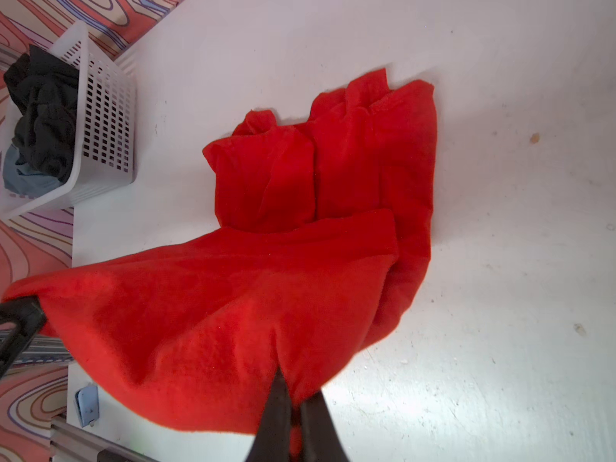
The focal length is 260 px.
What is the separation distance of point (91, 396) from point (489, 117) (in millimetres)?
707

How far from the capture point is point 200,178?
1.278 ft

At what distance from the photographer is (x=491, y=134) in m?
0.231

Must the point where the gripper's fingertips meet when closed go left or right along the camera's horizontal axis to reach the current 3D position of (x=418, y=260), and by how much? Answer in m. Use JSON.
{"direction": "right", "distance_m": 0.103}

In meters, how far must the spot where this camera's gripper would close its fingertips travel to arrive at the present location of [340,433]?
0.224

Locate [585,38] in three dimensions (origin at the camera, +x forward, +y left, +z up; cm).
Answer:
(21.1, -21.1, 13.8)

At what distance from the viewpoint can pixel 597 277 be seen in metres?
0.197

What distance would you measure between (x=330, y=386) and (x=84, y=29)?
1.944ft

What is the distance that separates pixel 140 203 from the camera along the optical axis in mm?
453

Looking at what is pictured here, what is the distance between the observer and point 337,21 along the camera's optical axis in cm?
30.7

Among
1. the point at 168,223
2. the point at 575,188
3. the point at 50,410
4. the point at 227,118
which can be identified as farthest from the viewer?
the point at 50,410

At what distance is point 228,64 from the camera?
0.384 meters

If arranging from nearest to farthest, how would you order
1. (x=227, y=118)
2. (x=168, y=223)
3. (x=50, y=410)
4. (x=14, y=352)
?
(x=14, y=352)
(x=227, y=118)
(x=168, y=223)
(x=50, y=410)

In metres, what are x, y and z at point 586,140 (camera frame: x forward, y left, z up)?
(0.205, -0.207, 0.063)

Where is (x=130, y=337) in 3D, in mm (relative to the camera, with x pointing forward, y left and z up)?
(131, 93, -52)

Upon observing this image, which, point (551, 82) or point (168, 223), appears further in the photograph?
point (168, 223)

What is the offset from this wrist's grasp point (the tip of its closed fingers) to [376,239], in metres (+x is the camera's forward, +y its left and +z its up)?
(0.134, -0.065, 0.043)

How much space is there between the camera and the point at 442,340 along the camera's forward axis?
9.19 inches

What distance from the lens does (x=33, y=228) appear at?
1.787 ft

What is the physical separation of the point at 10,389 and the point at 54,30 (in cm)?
69.4

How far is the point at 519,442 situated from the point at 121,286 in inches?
11.77

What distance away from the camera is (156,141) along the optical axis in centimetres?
44.8

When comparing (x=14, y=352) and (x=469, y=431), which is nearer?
(x=14, y=352)

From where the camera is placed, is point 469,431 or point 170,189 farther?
point 170,189

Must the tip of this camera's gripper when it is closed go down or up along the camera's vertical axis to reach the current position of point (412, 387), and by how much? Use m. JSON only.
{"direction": "down", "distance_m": 0.082}

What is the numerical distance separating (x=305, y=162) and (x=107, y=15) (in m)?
0.560

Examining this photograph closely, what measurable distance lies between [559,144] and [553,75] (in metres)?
0.053
